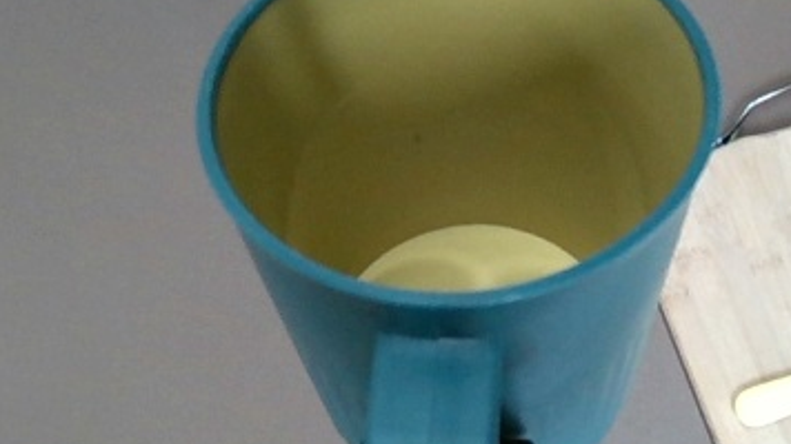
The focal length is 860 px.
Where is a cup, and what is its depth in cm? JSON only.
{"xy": [456, 116], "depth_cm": 19.7}
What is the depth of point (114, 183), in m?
0.494
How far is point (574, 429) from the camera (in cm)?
16.6
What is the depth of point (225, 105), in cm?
14.4
